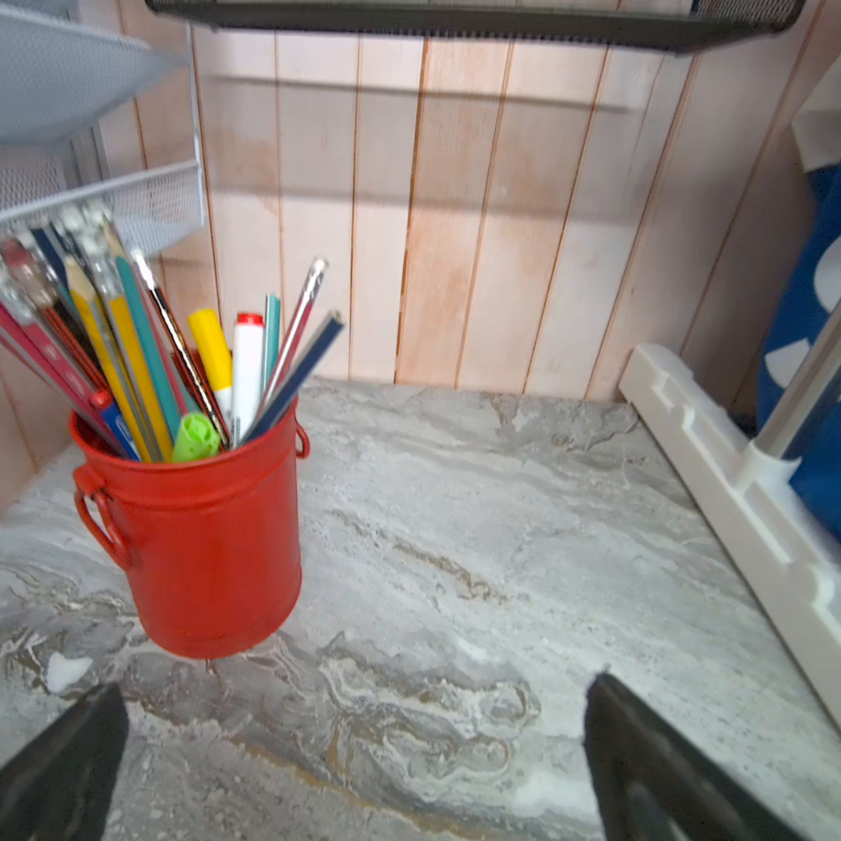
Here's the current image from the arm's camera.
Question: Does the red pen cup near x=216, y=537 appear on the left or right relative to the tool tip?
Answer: left

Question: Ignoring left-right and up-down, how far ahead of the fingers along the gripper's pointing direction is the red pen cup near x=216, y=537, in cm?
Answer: 9.2

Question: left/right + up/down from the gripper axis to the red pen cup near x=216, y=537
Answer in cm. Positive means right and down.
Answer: [-5.6, 3.6]

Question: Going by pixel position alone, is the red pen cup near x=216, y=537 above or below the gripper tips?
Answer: above

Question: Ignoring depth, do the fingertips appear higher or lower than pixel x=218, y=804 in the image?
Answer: higher

